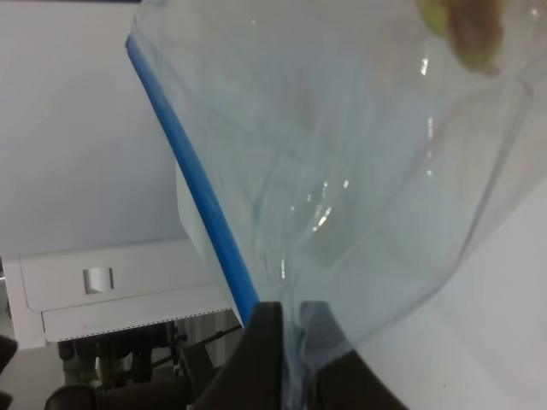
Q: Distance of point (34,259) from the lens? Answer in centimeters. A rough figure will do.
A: ~114 cm.
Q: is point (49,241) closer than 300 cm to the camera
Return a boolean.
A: True
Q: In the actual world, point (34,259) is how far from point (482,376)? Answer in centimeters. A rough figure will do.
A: ~110 cm.
